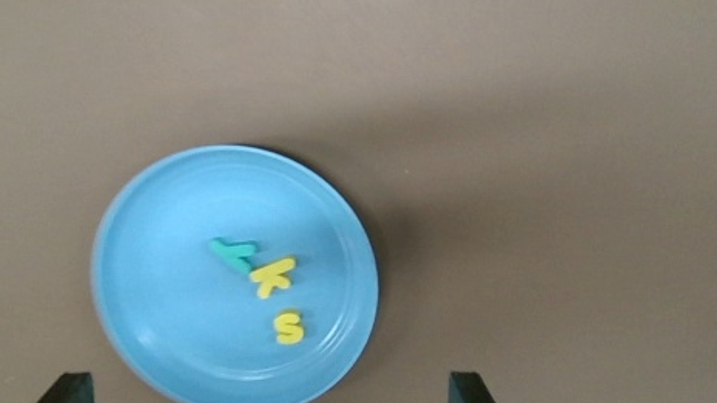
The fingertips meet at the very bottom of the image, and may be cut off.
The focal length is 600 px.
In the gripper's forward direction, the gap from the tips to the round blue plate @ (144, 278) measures 25.9 centimetres.
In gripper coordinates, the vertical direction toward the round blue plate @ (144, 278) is down.
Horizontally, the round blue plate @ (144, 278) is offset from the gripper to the left.
